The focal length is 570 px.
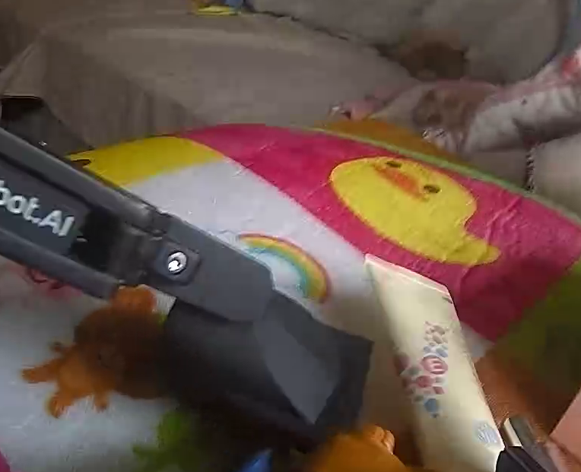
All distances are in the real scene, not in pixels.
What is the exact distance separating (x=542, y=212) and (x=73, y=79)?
0.87m

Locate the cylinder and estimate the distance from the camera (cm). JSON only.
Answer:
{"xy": [442, 399], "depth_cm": 17.8}

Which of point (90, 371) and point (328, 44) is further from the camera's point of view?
point (328, 44)

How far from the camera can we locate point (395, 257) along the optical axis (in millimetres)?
304

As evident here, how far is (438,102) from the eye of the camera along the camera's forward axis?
74.0 centimetres

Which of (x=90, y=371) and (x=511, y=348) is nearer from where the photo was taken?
(x=90, y=371)

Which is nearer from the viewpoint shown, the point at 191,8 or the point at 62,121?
the point at 62,121

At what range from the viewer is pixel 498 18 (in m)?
1.03

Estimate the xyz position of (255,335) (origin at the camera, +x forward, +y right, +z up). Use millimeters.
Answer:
(160, -10, -28)

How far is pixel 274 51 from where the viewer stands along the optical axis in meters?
0.95

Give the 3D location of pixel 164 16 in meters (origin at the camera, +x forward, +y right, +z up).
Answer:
(1.122, -0.275, 0.467)

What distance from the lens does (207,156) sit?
350mm

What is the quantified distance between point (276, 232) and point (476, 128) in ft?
1.04

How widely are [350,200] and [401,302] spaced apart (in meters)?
0.14

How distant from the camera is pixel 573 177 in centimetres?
41.6

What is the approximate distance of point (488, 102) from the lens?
516 millimetres

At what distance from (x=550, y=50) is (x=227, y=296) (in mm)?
1039

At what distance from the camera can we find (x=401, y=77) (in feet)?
3.16

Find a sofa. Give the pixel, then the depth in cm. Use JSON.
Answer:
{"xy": [192, 38], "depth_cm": 95.5}
